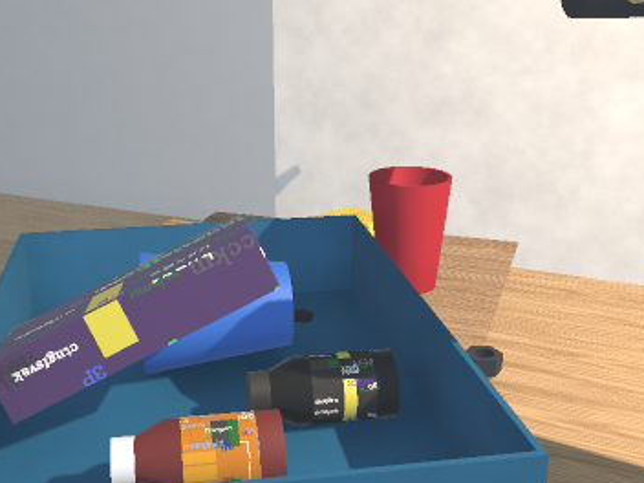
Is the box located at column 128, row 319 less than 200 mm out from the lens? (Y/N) N
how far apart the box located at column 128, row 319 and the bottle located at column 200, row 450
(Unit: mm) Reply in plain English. The straight-line distance between the box located at column 128, row 319 and the bottle located at column 200, row 450 is 87 mm.
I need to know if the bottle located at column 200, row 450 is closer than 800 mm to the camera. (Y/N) Y
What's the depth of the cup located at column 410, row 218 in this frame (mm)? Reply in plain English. In this image, the depth of the cup located at column 410, row 218 is roughly 765 mm.
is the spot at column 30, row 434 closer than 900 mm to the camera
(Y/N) Y
